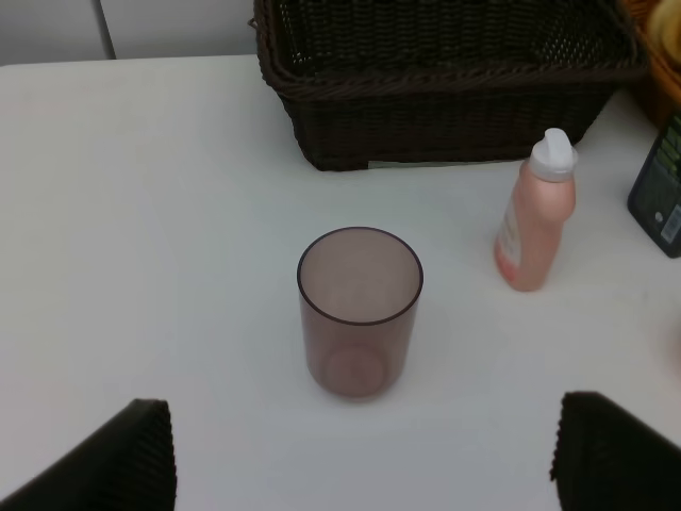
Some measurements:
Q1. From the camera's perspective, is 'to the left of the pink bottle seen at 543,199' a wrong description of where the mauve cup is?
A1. no

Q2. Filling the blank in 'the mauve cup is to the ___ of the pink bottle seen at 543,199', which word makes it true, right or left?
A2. left

